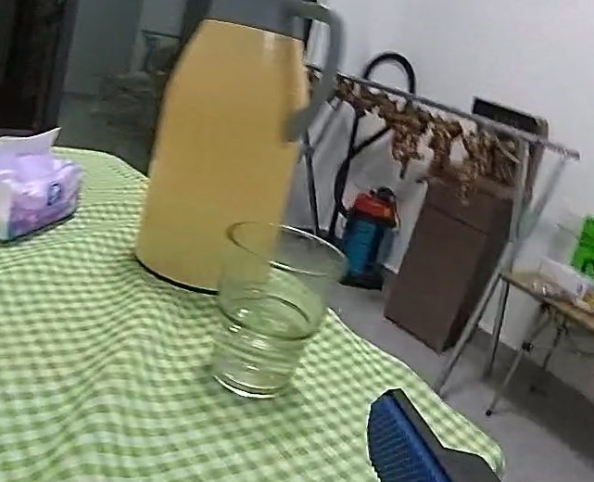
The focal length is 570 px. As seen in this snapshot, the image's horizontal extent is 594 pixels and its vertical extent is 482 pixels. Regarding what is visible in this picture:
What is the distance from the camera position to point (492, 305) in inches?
94.11

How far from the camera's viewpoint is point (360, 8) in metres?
2.841

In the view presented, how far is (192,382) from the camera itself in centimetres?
38.1

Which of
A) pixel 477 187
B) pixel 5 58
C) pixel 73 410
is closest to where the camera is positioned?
pixel 73 410

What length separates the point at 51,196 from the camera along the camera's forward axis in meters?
0.543

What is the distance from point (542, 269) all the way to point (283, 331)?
1919mm

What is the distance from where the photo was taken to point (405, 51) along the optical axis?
110.31 inches

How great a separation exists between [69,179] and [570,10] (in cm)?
229.2

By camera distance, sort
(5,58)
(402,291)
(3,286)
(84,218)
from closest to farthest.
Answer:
(3,286) → (84,218) → (402,291) → (5,58)

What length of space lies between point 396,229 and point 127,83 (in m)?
1.446

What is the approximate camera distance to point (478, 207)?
2.157 m

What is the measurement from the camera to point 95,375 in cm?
35.2

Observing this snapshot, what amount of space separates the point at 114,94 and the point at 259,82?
6.614ft

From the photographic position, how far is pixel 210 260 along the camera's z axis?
1.703ft

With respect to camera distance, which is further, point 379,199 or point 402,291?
point 379,199

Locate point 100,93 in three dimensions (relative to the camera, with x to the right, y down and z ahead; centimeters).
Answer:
(-80.8, -63.0, 225.1)

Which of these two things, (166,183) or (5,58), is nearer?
(166,183)

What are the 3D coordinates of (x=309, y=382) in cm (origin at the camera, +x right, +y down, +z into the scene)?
(1.2, 10.7, 42.8)

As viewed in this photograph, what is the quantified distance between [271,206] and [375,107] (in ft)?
7.067

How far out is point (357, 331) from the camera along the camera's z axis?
91.28 inches

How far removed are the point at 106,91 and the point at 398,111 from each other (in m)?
1.263

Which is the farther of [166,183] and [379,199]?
[379,199]

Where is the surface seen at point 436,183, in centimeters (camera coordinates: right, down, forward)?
(57.7, -23.0, 230.3)
